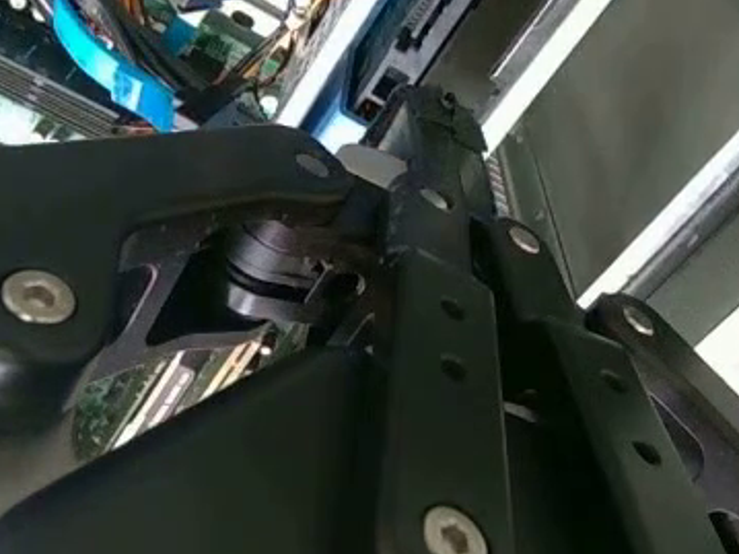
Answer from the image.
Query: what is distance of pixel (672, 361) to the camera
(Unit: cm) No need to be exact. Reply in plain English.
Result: The range from the camera to pixel (672, 361) is 11 cm.
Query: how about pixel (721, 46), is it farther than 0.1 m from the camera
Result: yes
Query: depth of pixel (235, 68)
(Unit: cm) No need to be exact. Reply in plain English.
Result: Pixel (235, 68) has a depth from the camera of 27 cm.
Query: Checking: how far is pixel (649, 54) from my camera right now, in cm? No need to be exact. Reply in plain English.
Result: Pixel (649, 54) sits 26 cm from the camera.
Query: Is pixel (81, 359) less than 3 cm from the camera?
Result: no
